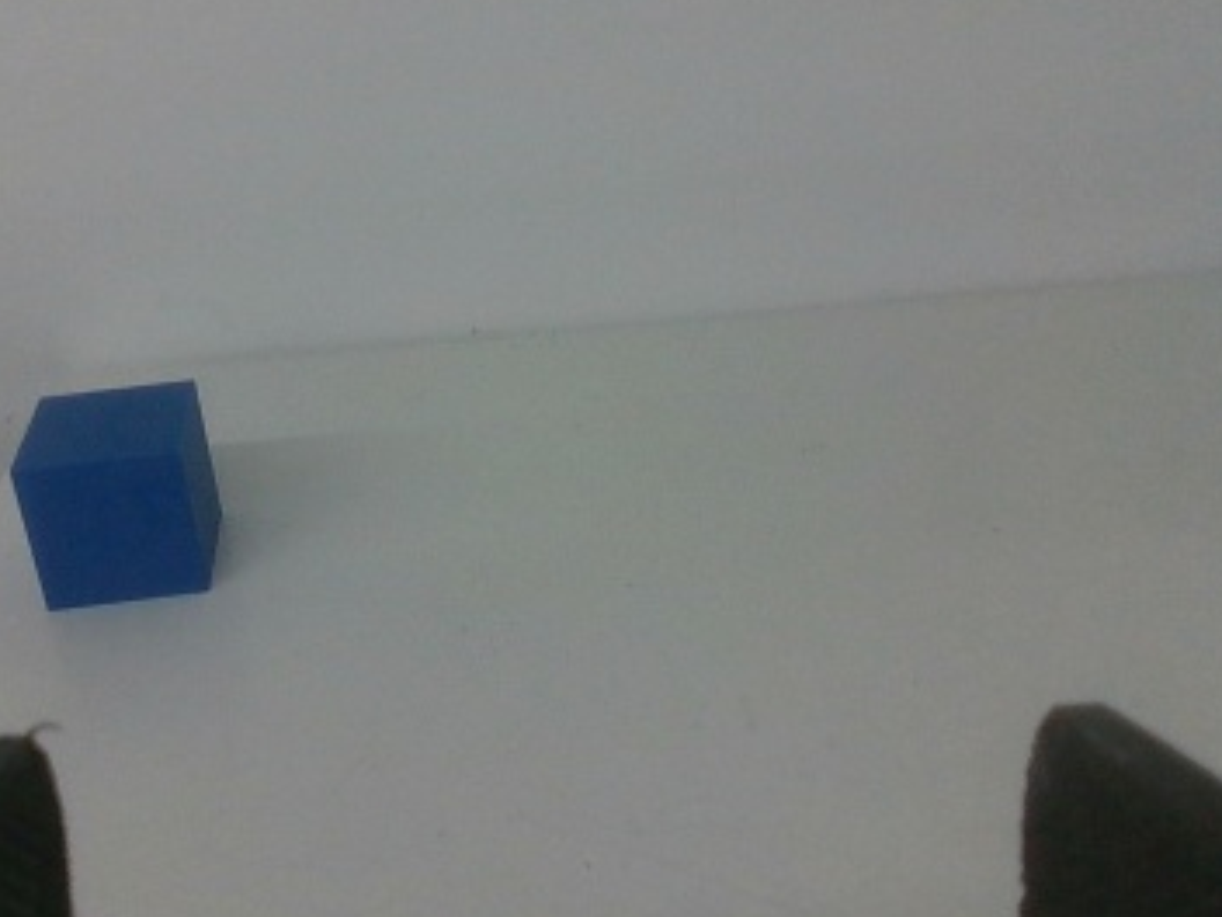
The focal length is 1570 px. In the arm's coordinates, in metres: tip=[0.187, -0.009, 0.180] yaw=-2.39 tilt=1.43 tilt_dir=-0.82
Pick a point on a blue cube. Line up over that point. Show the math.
Blue cube: pixel (119, 491)
Going straight down, the gripper lands: below the image
Offset right in the image ≈ -0.120 m
Offset up in the image ≈ 0.312 m
Image right, in the arm's axes = (cos(yaw), sin(yaw)) = (cos(-2.39), sin(-2.39)) = (-0.731, -0.683)
Image up, in the arm's axes = (-sin(yaw), cos(yaw)) = (0.683, -0.731)
Move = offset right × image right + offset up × image up = -0.120 × (-0.731, -0.683) + 0.312 × (0.683, -0.731) = (0.301, -0.146) m
New position = tip + move = (0.187, -0.009) + (0.301, -0.146) = (0.488, -0.155) m
Distance to move = √(0.301² + (-0.146)²) = 0.335 m
Already lined up (within 0.02 m)? 0.335 ≥ 0.02, so no
